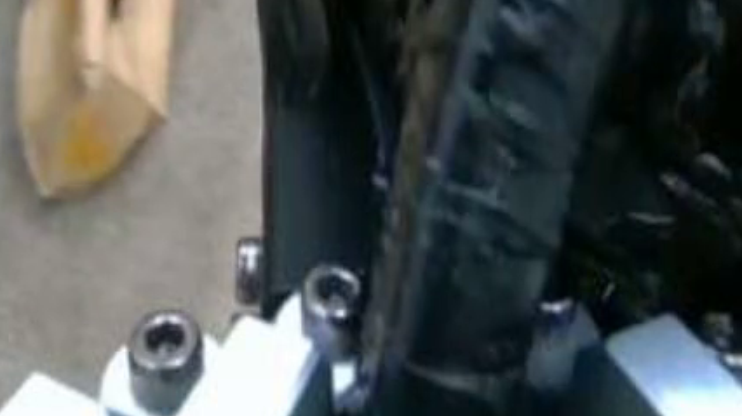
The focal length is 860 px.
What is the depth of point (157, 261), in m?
0.532
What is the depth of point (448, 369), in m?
0.081
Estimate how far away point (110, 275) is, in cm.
52.4
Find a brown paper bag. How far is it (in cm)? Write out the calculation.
Position in the image: (96, 25)
Opposite edges: (20, 19), (173, 32)
Size in the image = sqrt((173 - 20)**2 + (32 - 19)**2) = 154 px
True size ~ 10.0 cm
Distance from the camera = focal length * true size / size in the image = 860 * 10.0 / 154 = 55.8 cm
